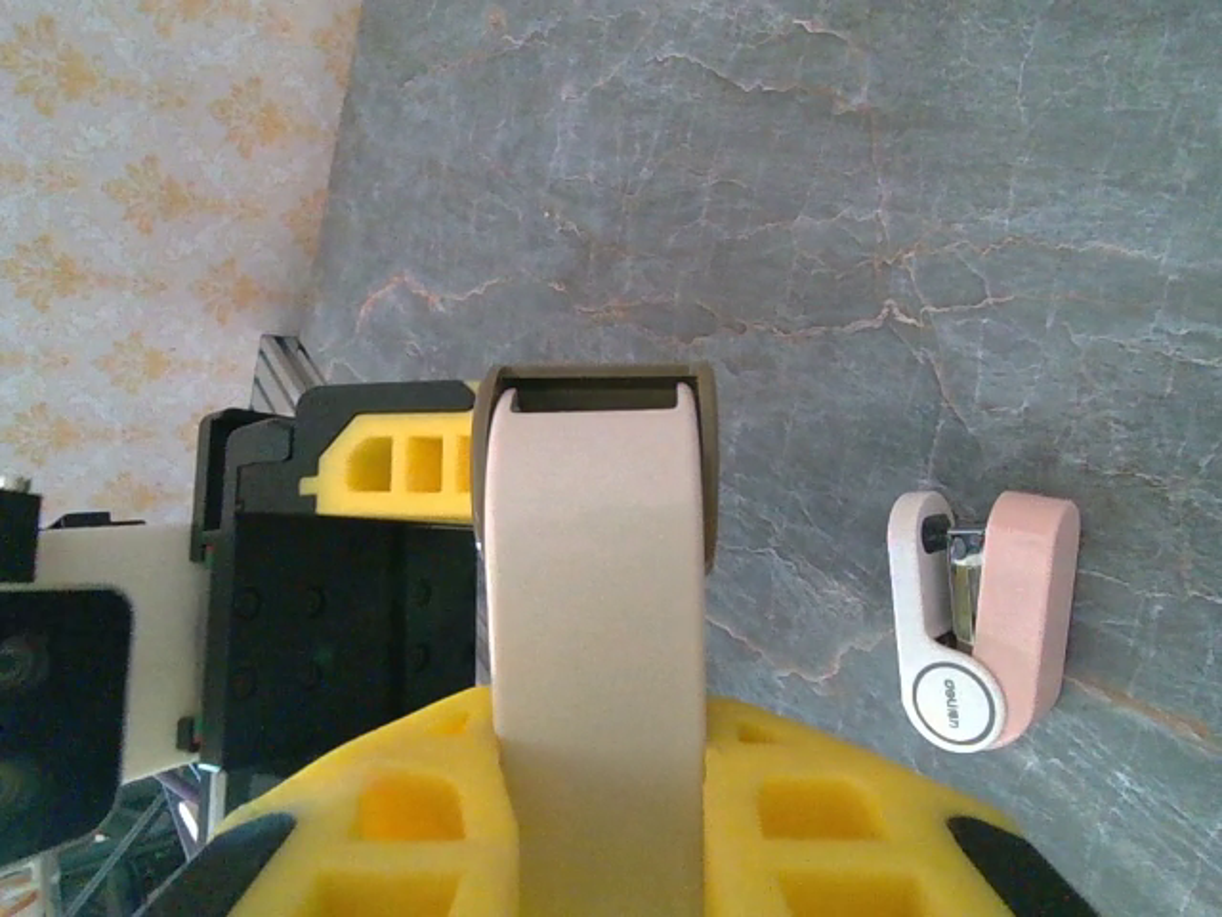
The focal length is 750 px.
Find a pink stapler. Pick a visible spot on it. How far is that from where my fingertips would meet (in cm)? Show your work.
Where the fingertips would meet: at (621, 733), depth ≈ 9.3 cm
Pink stapler: at (982, 593), depth ≈ 18.5 cm
Forward = object depth − fingertip depth = 18.5 − 9.3 = 9.2 cm
Right of the fingertips ≈ 9.0 cm
Down from the fingertips ≈ 0.0 cm
Straight-line distance = √(forward² + right² + down²) = √(9.2² + 9.0² + 0.0²) = 12.9 cm
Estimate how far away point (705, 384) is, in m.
0.083
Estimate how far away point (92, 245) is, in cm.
54.4
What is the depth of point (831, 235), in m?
0.239
